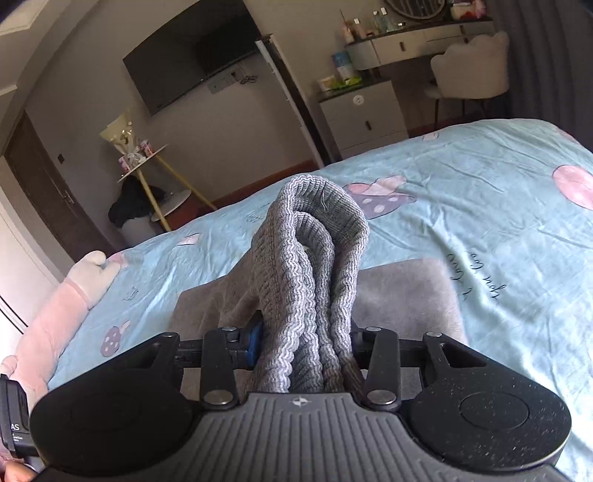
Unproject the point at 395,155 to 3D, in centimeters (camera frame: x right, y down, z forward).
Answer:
(19.0, -18.8, 50.6)

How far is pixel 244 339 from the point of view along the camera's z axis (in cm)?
9.9

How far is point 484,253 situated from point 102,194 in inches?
111.48

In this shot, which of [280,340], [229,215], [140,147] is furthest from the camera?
[140,147]

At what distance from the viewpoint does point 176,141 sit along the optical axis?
182.2 centimetres

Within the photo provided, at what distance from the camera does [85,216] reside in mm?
2260

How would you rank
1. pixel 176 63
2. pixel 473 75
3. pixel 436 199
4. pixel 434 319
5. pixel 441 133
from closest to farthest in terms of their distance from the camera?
pixel 434 319 → pixel 436 199 → pixel 441 133 → pixel 473 75 → pixel 176 63

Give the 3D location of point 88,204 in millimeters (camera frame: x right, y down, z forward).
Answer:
(-2158, -464, 2188)

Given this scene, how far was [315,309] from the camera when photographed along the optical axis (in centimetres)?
11.4

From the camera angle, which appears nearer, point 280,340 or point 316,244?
point 280,340

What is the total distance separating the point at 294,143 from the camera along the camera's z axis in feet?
5.889

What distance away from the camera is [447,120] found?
4.551 feet

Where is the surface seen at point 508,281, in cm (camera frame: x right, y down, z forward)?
(21.8, 3.3, 22.8)

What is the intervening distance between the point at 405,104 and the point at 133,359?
64.43 inches

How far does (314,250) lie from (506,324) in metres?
0.216

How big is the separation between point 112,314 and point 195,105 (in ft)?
5.378

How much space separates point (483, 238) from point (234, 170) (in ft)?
6.262

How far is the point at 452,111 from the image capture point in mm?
1289

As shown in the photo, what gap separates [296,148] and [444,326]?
70.55 inches

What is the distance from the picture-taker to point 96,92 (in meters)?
1.488

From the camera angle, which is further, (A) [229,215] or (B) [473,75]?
(B) [473,75]

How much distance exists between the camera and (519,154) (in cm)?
34.4

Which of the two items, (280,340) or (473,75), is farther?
(473,75)
